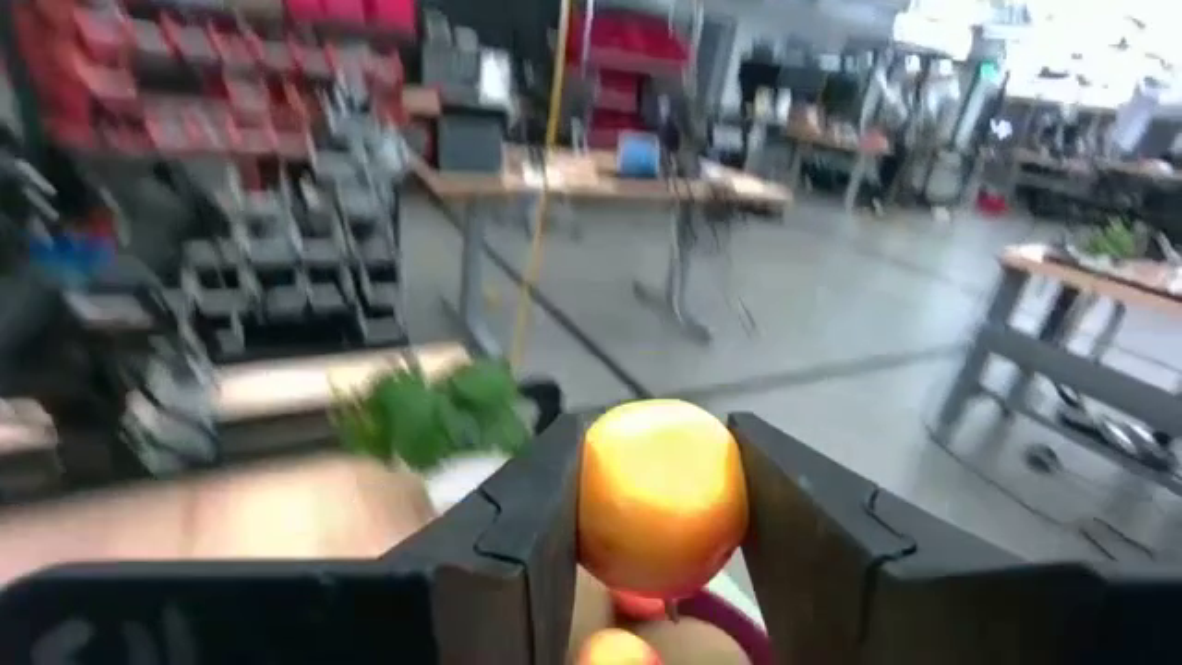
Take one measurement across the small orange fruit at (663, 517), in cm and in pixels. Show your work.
Actual size ≈ 3.0 cm
Edge pixels: (663, 399), (663, 599)
Apparent size = 599 − 399 = 200 px
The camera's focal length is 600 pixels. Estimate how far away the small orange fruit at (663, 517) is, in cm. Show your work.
Distance = focal length × actual size / apparent size = 600 × 3.0 / 200 = 9.0 cm
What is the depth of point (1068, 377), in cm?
209.4
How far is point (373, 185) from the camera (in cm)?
206.6
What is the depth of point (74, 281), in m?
0.34
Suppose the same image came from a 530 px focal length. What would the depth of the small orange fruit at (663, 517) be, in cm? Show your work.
Distance = focal length × actual size / apparent size = 530 × 3.0 / 200 = 8.0 cm
